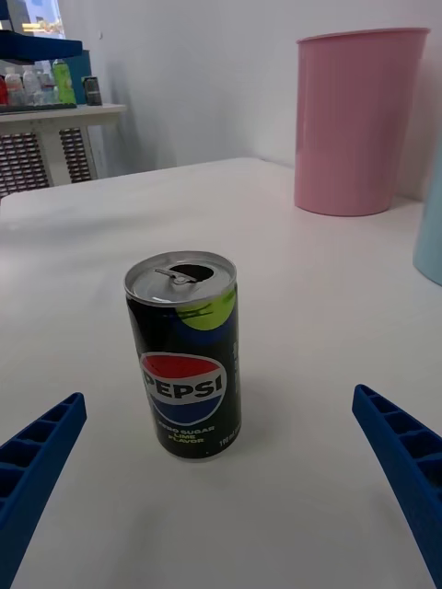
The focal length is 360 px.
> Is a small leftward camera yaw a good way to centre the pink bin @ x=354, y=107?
no
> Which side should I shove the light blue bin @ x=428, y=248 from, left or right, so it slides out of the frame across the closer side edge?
left
